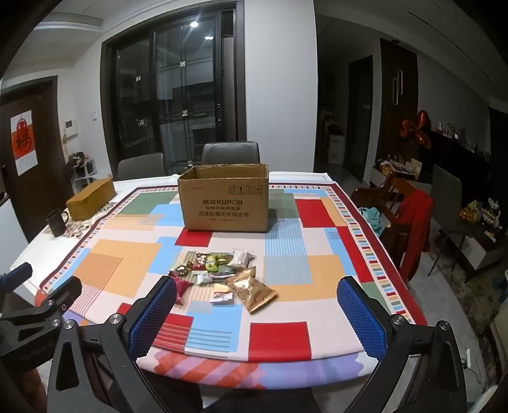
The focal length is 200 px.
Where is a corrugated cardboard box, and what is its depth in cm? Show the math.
Position in the image: (219, 197)
Endpoints: (179, 197), (268, 197)
Span in the image = 268 - 179 = 89 px
Physical span ~ 22.7 cm
Distance from the camera = focal length * physical span / span in the image = 200 * 22.7 / 89 = 51.0 cm
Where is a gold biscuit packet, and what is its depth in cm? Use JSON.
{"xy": [254, 294], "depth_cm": 32.9}
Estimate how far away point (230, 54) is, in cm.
122.4
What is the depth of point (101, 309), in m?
0.287
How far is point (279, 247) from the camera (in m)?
0.477
